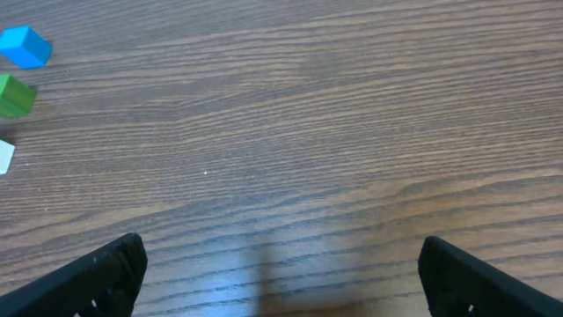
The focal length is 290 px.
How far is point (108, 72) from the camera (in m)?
0.271
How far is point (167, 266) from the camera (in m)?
0.189
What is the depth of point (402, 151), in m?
0.201
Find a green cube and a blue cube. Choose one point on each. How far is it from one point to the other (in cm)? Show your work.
Green cube: at (16, 93), depth ~ 25.3 cm
Blue cube: at (24, 47), depth ~ 27.3 cm
Gap across the image ~ 4.9 cm
Depth gap = 27.3 - 25.3 = 2.0 cm
Straight-line distance = sqrt(gap across the image**2 + depth gap**2) = sqrt(4.9**2 + 2.0**2) = 5.3 cm
